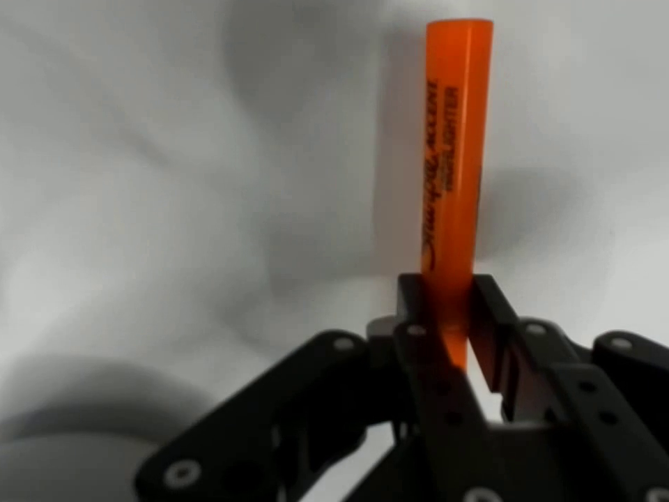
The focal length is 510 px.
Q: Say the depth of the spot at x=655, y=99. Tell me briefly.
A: 17.1 centimetres.
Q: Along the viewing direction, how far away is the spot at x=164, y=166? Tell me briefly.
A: Somewhere near 17.8 centimetres.
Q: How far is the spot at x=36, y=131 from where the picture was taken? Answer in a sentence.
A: It's roughly 17.4 centimetres from the lens.
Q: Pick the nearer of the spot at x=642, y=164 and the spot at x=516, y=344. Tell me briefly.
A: The spot at x=516, y=344.
